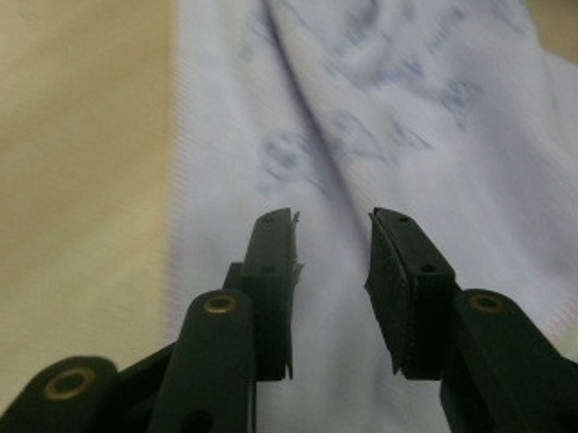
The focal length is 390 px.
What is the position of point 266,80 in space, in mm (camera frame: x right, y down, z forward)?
(-9, -56, 161)

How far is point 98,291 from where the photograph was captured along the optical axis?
114mm

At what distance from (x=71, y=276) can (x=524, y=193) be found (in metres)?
0.180

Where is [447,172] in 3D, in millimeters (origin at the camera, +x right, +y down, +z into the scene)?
(69, -19, 170)

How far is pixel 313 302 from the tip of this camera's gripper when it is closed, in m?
0.022

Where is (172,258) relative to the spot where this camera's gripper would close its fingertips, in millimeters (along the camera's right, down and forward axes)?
(-47, 6, 8)

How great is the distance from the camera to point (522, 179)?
0.570ft

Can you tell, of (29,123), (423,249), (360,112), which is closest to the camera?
(423,249)

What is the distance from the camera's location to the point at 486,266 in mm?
163

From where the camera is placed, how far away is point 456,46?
18.8 centimetres

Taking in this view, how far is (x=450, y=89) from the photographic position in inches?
7.25

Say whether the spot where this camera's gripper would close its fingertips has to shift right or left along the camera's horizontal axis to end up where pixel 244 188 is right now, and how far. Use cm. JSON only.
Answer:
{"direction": "left", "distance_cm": 2.6}

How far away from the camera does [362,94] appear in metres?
0.172

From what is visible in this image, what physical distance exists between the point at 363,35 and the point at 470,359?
162 mm

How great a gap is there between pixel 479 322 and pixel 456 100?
0.146 m

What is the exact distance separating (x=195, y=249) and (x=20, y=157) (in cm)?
6.7

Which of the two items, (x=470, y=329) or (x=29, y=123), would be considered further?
(x=29, y=123)

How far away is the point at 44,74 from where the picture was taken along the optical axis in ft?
0.466

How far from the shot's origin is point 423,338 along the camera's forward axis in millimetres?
73

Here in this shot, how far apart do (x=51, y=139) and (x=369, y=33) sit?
0.141 m

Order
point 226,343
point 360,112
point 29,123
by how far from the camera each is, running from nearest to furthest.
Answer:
1. point 226,343
2. point 29,123
3. point 360,112

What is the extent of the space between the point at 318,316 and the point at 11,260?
0.090m

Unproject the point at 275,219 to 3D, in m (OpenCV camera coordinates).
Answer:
(-0.003, 0.001, 0.097)

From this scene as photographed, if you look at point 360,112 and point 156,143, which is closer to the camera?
point 156,143

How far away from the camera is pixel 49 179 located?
12.5 cm

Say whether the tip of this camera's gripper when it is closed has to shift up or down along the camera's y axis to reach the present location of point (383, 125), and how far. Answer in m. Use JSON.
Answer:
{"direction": "up", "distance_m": 0.047}
